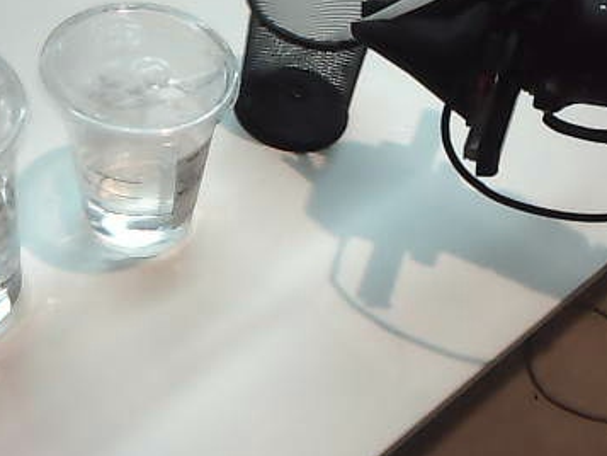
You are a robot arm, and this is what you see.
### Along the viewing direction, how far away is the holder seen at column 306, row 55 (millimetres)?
about 465 mm

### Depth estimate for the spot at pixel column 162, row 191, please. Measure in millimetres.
about 399 mm

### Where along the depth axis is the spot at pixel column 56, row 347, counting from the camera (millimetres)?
about 413 mm

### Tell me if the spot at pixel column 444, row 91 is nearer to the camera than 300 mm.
no

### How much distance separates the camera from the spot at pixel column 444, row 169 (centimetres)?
about 54.5 cm

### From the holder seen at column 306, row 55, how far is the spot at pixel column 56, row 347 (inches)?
about 8.7 in

